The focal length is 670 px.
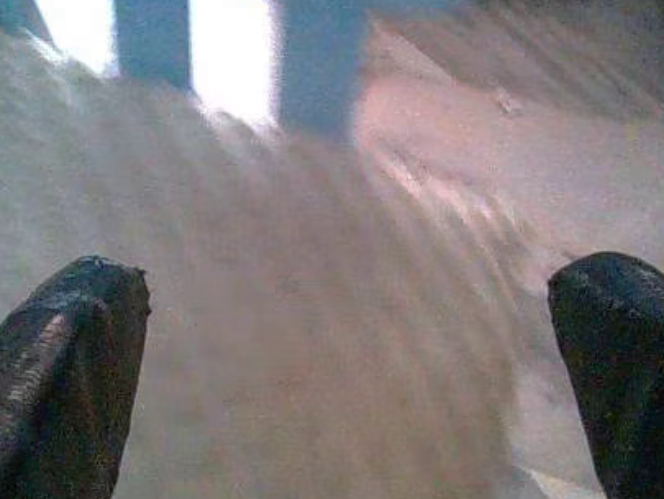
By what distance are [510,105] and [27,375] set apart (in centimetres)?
104.6

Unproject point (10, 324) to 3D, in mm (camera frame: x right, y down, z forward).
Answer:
(-36, 8, 73)

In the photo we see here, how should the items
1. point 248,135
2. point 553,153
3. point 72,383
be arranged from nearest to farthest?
1. point 72,383
2. point 248,135
3. point 553,153

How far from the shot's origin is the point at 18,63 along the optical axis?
307 mm

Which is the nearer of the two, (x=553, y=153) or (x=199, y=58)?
(x=199, y=58)

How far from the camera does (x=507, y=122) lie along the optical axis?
1.013 m

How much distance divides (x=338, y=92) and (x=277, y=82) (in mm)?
31

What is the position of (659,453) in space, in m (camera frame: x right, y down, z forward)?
(0.037, 0.023, 0.076)

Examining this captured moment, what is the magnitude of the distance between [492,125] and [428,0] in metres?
0.735

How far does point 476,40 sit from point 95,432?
116.7 cm

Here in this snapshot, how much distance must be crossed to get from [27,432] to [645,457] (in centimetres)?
6.8

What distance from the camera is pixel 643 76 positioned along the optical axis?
1121 mm

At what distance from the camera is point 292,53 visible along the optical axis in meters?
0.323

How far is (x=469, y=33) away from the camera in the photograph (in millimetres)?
1160

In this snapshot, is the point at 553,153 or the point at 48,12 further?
the point at 553,153

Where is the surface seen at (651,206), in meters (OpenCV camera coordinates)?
(0.437, -0.060, 0.928)

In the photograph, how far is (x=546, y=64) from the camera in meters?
1.120

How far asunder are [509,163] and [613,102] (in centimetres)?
25.2

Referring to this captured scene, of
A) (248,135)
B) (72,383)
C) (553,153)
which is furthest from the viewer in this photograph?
(553,153)

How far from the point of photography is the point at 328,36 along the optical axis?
1.036 feet

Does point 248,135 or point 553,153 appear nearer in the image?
point 248,135

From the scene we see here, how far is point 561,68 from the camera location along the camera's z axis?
3.675 ft

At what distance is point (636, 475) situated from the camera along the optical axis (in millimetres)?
81
